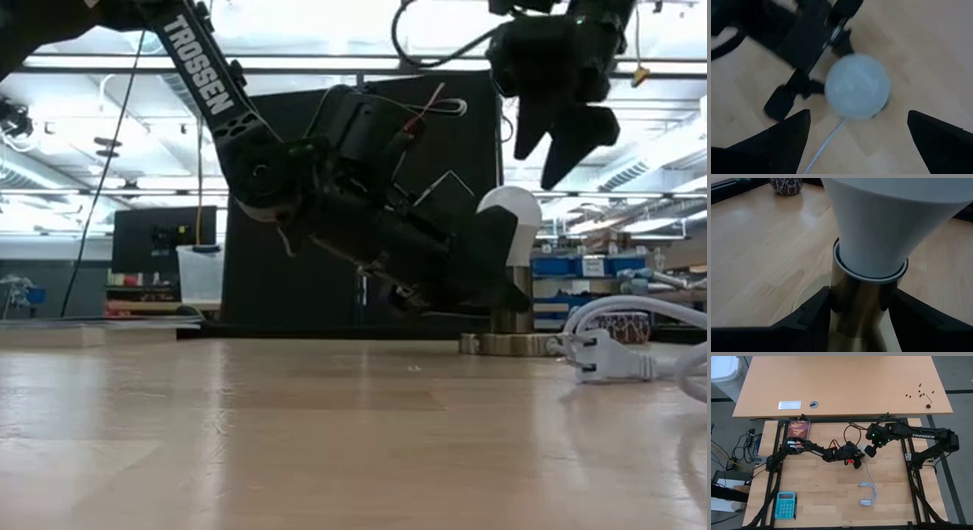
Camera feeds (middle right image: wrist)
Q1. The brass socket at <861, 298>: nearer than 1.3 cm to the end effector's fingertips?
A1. no

